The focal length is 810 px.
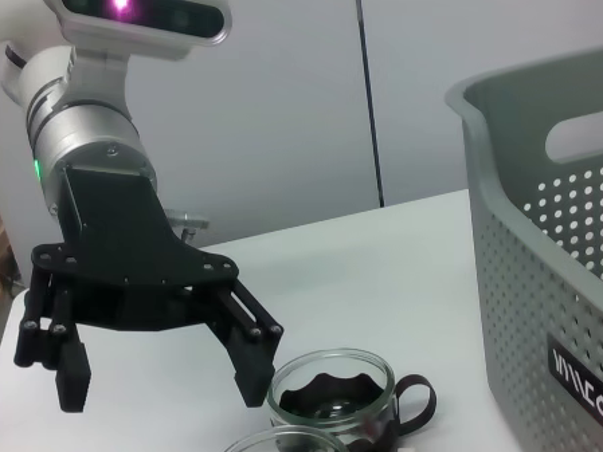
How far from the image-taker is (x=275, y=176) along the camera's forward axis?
32.13 inches

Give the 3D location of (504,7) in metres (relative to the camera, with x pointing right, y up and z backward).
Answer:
(0.186, 0.201, -0.771)

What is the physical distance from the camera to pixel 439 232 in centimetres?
73.5

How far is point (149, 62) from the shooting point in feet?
2.476

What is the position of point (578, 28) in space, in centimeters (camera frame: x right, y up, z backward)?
(25.8, 18.4, -78.7)

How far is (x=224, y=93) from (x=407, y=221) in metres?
0.211

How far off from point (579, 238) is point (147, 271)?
0.953 ft

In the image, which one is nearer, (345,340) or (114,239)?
(114,239)

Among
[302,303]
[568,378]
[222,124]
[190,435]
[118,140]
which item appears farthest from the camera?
[222,124]

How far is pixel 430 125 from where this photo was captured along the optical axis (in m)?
0.811

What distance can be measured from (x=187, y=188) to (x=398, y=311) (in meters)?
0.287

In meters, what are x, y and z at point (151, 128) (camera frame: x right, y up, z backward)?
(-0.145, 0.094, -0.783)

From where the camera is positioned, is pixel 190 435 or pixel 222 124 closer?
pixel 190 435

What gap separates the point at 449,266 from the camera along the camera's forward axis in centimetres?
67.3

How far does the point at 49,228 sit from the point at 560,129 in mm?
523

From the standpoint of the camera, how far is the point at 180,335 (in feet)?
2.105

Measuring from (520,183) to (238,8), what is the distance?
0.354 meters

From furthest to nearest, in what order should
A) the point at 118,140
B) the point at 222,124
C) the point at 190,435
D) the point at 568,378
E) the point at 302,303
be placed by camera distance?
1. the point at 222,124
2. the point at 302,303
3. the point at 190,435
4. the point at 118,140
5. the point at 568,378

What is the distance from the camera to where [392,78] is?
787 mm

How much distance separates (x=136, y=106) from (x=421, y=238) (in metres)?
0.294

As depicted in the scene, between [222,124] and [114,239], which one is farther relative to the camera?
[222,124]

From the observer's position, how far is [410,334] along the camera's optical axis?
0.588 meters

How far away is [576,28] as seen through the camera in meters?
0.787
